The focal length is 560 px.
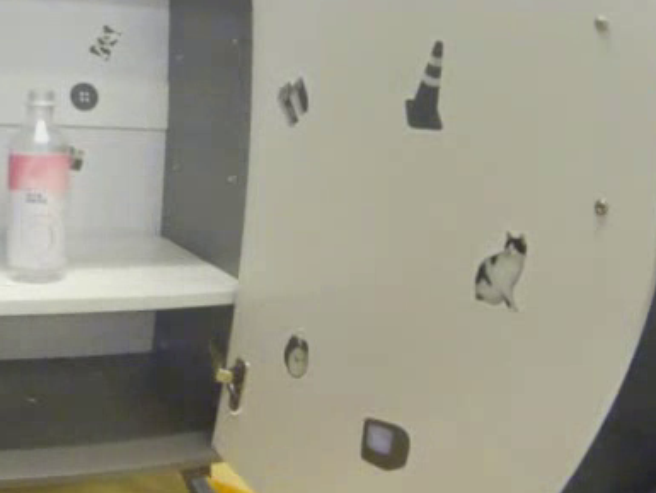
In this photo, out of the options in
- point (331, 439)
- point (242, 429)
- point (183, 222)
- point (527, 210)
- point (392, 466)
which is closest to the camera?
point (527, 210)

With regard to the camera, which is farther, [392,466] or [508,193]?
[392,466]

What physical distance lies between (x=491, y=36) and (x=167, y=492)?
678 millimetres

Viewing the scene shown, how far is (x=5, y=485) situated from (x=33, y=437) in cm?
9.1

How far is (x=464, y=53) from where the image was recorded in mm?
307

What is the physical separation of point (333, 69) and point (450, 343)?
238 mm

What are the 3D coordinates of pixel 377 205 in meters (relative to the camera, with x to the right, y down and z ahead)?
(0.035, -0.031, 0.378)

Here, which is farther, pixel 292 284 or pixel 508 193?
pixel 292 284

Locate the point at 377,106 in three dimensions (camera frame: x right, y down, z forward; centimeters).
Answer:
(4.0, -10.6, 37.0)

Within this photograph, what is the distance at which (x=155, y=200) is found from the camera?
2.354ft

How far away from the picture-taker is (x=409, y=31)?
0.337 meters

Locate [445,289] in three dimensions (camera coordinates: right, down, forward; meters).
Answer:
(0.075, 0.029, 0.332)

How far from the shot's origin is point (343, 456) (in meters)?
0.392

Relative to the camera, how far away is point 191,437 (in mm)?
576

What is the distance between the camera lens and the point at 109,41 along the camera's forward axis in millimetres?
632

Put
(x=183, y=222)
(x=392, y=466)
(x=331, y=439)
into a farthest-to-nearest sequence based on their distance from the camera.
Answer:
(x=183, y=222) > (x=331, y=439) > (x=392, y=466)

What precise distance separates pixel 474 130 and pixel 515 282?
96 millimetres

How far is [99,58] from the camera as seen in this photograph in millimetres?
629

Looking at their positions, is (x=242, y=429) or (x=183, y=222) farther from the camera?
(x=183, y=222)

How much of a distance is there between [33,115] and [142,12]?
0.990 ft

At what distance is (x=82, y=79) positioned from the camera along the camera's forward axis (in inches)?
24.41

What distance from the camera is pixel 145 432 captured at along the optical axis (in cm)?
56.4

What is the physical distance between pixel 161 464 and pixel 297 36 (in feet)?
1.582
